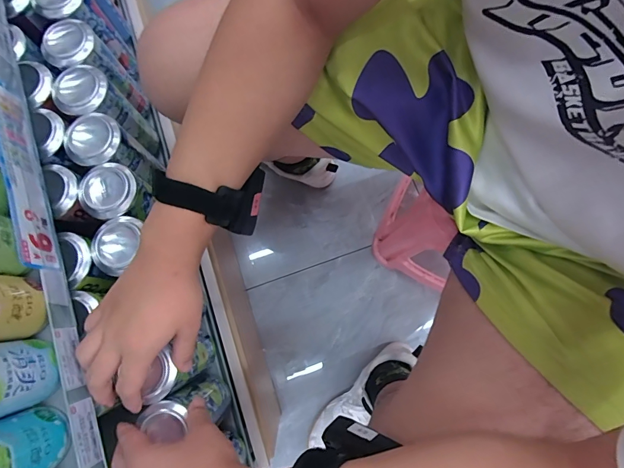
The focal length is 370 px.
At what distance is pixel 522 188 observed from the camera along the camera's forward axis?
33.0 cm

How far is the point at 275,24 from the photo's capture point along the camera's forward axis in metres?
0.277

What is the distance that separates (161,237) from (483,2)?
31.0cm

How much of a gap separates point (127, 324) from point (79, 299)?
115mm

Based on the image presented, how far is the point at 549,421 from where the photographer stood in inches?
10.86

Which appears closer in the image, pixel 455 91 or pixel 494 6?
pixel 494 6

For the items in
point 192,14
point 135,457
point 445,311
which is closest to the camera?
point 135,457

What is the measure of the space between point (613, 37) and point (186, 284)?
1.161ft

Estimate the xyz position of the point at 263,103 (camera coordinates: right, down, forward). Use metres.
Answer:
(-0.041, -0.109, 0.306)

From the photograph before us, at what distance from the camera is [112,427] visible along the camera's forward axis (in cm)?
37.1

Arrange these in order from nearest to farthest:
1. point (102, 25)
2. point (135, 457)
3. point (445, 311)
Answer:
1. point (135, 457)
2. point (445, 311)
3. point (102, 25)

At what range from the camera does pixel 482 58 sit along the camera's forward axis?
30.6cm

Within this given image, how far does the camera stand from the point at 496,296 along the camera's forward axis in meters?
0.359

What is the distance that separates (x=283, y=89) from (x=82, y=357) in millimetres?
299

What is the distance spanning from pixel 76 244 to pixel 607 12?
19.48 inches

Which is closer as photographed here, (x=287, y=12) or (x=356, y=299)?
(x=287, y=12)

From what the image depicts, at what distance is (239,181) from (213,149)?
0.122 ft

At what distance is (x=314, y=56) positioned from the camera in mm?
313

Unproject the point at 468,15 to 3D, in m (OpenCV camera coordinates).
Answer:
(0.125, -0.174, 0.293)

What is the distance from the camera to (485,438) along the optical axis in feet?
0.827

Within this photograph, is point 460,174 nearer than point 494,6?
No

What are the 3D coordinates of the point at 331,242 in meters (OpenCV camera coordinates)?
(0.048, 0.019, 0.877)

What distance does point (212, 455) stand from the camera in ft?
0.935
